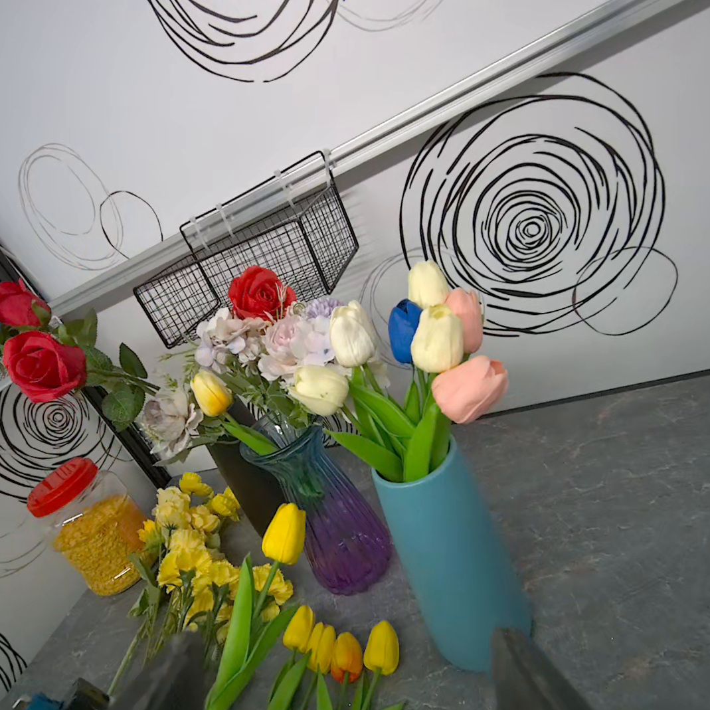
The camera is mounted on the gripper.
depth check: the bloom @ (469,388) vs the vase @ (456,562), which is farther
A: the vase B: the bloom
A
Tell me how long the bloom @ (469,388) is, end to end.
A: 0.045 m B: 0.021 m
A
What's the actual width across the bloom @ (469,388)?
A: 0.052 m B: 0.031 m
B
